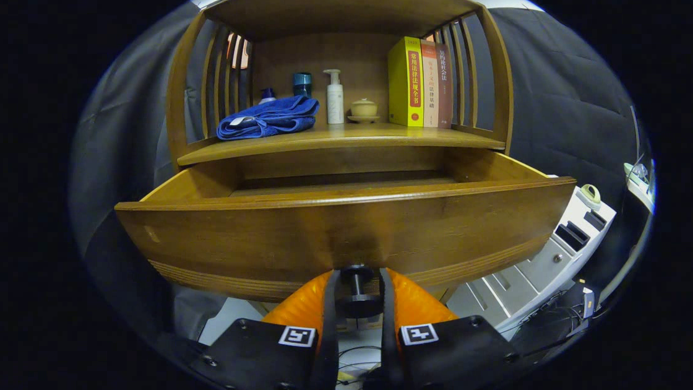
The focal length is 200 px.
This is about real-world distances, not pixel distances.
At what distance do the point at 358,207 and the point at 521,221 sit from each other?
16.5 cm

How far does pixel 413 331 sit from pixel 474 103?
1.544 ft

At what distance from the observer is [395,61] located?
16.90 inches

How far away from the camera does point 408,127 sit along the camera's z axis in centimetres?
39.8

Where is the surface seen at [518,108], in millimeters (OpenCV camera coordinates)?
(1036, -616, 780)

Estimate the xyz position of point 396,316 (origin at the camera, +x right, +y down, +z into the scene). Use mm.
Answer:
(24, 70, 82)

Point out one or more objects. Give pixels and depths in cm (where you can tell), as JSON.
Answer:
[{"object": "white pump bottle", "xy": [334, 97], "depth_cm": 50.9}, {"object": "small lidded bowl", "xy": [364, 110], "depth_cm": 49.7}, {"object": "folded blue towel", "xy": [268, 119], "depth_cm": 32.1}, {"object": "cabinet", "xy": [339, 4]}, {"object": "drawer", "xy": [342, 237], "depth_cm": 13.0}]

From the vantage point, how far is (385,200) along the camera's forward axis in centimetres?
12.1

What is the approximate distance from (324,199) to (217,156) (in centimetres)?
24.1

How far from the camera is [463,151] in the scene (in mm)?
366

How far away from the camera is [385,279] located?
119 mm

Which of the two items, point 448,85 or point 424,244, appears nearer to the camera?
point 424,244

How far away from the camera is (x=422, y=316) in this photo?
0.08 metres

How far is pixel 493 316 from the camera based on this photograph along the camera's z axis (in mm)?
377

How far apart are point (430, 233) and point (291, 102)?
1.304 ft

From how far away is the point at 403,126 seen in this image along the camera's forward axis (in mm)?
431

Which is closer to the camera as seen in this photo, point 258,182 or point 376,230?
point 376,230
